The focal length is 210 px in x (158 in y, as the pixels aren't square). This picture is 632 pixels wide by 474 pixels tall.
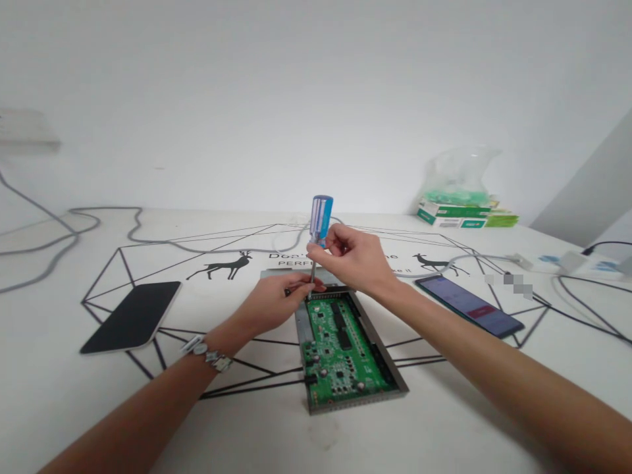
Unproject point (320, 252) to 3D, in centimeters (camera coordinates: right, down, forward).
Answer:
(0.5, 2.3, 24.1)

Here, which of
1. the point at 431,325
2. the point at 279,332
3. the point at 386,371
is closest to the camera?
the point at 431,325

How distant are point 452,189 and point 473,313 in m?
0.62

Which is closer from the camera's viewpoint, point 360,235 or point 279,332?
point 360,235

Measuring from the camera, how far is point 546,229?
2.750 ft

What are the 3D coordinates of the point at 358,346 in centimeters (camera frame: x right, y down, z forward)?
(5.7, 19.1, 27.7)

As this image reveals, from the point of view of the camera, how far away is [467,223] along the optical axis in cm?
74.4

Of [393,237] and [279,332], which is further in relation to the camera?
[393,237]

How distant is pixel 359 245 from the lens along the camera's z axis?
24.1 centimetres

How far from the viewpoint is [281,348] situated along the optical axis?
27.8cm

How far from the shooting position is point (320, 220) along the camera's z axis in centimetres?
23.5

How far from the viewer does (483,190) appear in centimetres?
71.8

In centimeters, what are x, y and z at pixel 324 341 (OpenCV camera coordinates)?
(1.1, 18.5, 28.4)

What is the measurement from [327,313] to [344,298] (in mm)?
47

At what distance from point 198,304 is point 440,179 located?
2.898ft

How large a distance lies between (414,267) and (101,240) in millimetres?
771

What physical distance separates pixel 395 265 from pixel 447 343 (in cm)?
29.9

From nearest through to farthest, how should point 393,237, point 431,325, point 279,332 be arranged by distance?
point 431,325
point 279,332
point 393,237

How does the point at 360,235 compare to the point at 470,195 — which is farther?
the point at 470,195

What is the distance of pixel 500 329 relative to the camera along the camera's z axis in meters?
0.31

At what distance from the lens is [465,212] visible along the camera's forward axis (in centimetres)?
72.6

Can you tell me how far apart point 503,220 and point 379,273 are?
2.672 feet

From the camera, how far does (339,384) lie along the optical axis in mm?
231
